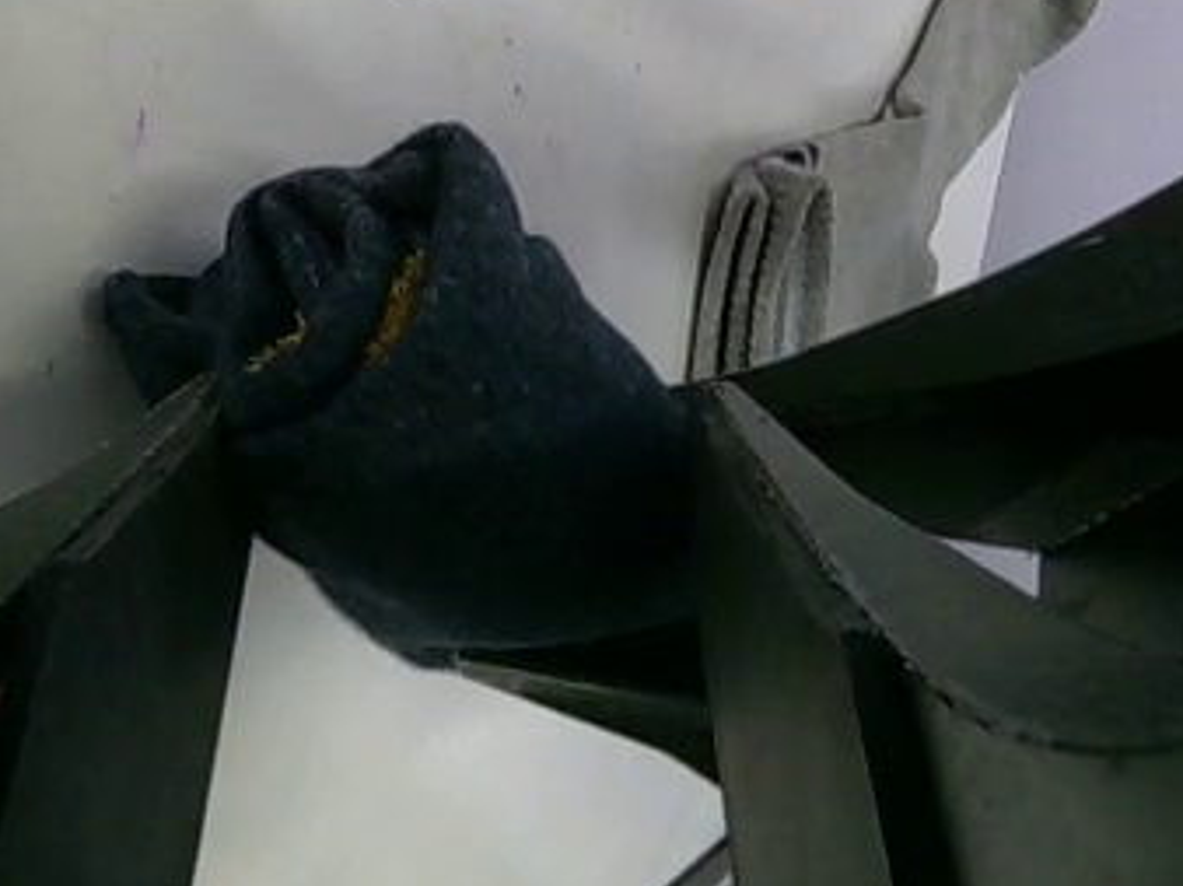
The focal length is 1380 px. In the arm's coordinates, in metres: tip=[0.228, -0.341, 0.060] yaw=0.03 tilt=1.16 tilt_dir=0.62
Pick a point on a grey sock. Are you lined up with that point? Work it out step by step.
Grey sock: at (950, 127)
Spot straight below the gripper: (187, 329)
Error right in the image ≈ 0.368 m
Error up in the image ≈ -0.059 m (as if seen from straight overhead; perspective puts the point's pixel above the landing spot)
Image right, in the arm's axes = (cos(yaw), sin(yaw)) = (cos(0.03), sin(0.03)) = (1.000, 0.030)
Image up, in the arm's axes = (-sin(yaw), cos(yaw)) = (-0.030, 1.000)
Move = error right * image right + error up * image up = 0.368 * (1.000, 0.030) + (-0.059) * (-0.030, 1.000) = (0.370, -0.048) m
Goal = tip + move = (0.228, -0.341) + (0.370, -0.048) = (0.598, -0.389) m
Distance to move = sqrt(0.370^2 + (-0.048)^2) = 0.373 m
Lined up (within 0.02 m)? 0.373 >= 0.02, so no
